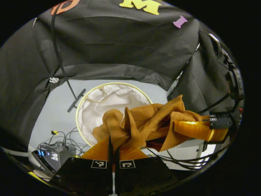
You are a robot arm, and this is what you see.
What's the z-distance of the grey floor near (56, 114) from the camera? 24.1 in
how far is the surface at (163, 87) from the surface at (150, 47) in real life 26.7 in
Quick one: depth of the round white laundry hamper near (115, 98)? 19.7 in
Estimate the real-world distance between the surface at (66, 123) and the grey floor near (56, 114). 6.5 in
